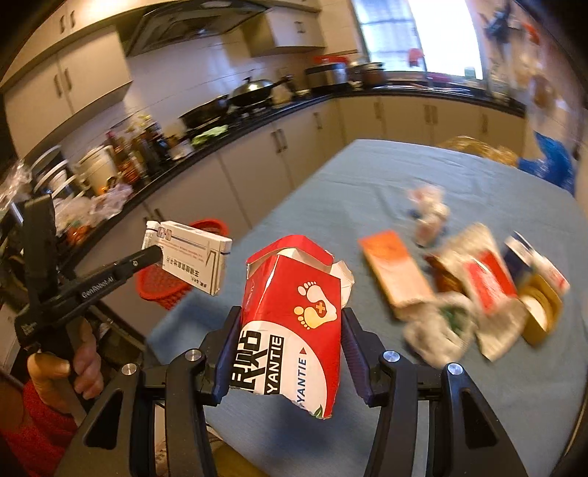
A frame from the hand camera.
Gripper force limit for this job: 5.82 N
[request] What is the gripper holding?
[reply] It is holding a crumpled red and white package with printed lettering.
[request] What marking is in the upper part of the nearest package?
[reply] A pale footprint
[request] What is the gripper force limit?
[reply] 5.82 N
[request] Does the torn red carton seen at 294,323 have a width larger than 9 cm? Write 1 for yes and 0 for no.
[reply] 0
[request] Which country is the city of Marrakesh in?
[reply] Marrakesh is in Morocco.
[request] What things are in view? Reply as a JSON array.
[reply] ["red and white package", "black gripper", "small white box", "white bottle", "red basket", "blue-grey table", "orange packet", "blue plastic bag", "cabinets", "countertop", "pots and pans", "range hood", "window", "person's hand"]
